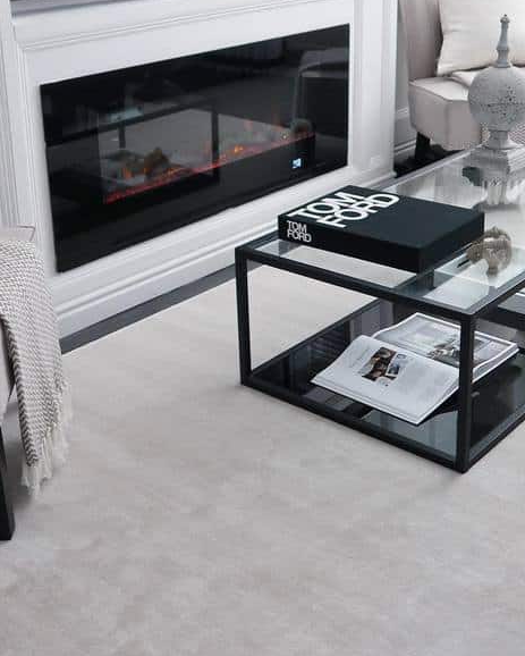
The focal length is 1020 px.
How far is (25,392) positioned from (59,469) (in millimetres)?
285

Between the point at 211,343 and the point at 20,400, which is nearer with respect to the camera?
the point at 20,400

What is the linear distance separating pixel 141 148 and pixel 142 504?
1.31 metres

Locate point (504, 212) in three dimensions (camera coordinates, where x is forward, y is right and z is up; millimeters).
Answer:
(2719, 646, 308)

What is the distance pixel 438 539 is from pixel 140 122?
163 cm

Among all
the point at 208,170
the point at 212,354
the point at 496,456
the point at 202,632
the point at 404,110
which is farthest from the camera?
the point at 404,110

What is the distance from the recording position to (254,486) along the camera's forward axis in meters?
2.24

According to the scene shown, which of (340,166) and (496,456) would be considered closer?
(496,456)

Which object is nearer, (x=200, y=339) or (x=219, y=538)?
(x=219, y=538)

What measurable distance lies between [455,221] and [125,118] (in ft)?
3.66

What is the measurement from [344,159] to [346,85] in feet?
0.94

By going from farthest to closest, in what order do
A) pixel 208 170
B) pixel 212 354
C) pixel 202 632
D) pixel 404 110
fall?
pixel 404 110 → pixel 208 170 → pixel 212 354 → pixel 202 632

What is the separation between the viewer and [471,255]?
247cm

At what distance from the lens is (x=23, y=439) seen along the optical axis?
84.0 inches

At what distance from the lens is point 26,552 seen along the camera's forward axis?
205cm

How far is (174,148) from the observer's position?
127 inches

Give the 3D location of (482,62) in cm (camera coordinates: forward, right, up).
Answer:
(407, 89, 107)

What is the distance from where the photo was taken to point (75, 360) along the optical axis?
9.30 ft

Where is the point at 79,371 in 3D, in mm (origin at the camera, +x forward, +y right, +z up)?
(2767, -492, -116)

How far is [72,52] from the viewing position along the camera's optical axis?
9.14 feet

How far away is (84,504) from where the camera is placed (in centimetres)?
220

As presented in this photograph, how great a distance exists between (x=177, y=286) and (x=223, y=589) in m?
1.53

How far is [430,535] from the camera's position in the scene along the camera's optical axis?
6.78 ft
